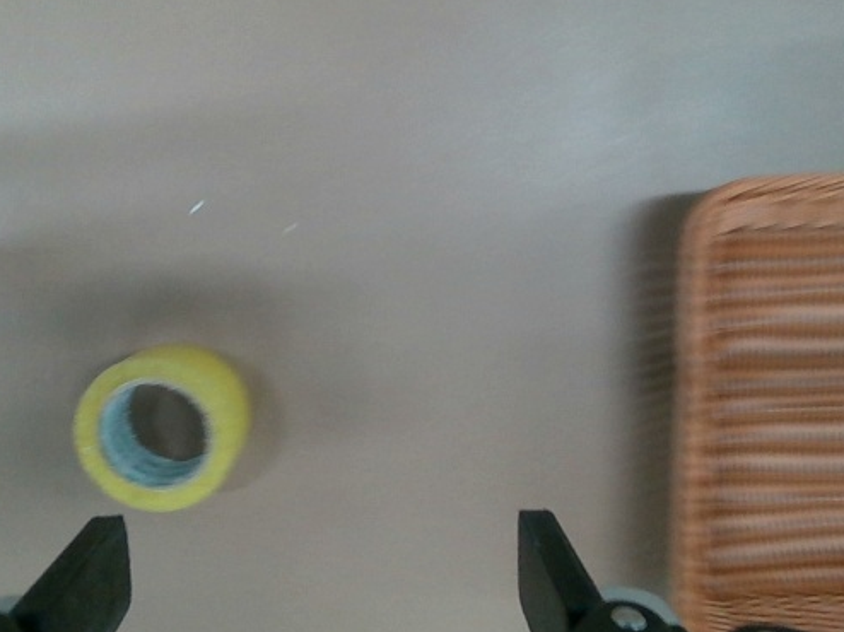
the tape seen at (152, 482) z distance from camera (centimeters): 43.1
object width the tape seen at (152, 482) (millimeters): 113
